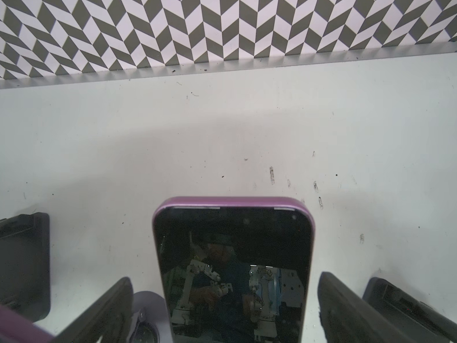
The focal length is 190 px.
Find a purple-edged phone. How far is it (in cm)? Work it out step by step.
Location: (234, 246)
Opposite edges: (160, 269), (309, 270)
Size in pixels = √((309 - 160)² + (270 - 269)²) = 149 px
True size ≈ 6.7 cm
Depth = focal length × true size / size in pixels = 190 × 6.7 / 149 = 8.5 cm
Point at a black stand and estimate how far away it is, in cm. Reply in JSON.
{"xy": [17, 284], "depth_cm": 21.2}
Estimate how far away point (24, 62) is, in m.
0.308
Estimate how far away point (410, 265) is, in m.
0.196
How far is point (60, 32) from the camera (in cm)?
26.9
